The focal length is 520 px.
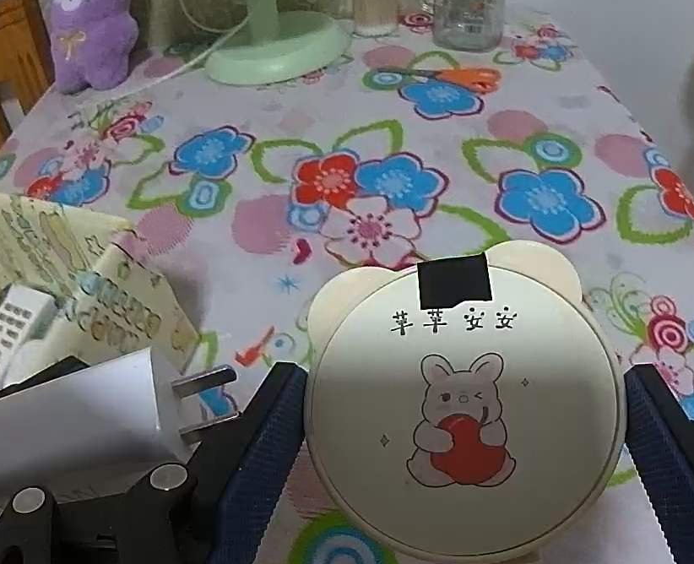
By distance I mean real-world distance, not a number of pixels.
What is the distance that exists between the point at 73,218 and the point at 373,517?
22.6cm

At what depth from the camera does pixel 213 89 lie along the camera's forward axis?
1.714ft

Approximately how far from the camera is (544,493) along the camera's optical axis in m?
0.096

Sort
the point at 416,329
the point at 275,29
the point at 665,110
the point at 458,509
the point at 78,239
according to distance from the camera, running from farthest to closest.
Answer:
the point at 665,110, the point at 275,29, the point at 78,239, the point at 416,329, the point at 458,509

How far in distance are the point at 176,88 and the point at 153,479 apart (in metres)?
0.543

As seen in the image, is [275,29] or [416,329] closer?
[416,329]

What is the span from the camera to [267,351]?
297 mm

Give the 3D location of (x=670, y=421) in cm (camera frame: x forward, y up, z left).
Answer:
(8.3, -2.8, -6.0)

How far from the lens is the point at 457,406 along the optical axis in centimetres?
10.9

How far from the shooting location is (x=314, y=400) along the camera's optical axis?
0.390 feet

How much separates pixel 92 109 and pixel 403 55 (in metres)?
0.370

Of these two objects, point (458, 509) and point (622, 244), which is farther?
point (622, 244)

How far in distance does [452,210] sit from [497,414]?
263mm

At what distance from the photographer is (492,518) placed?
96mm

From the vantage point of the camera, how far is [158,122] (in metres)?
0.491

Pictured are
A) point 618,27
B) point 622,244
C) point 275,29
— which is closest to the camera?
point 622,244

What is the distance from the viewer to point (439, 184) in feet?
1.226

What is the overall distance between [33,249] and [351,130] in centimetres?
27.7

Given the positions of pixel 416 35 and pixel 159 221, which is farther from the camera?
pixel 416 35

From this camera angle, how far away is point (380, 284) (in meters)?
0.128

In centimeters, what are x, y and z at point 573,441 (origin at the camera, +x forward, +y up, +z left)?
(9.9, -3.5, -4.6)

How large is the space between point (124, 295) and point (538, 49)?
1.642 feet

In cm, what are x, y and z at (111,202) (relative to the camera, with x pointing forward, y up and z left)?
(41.2, 6.2, 20.6)
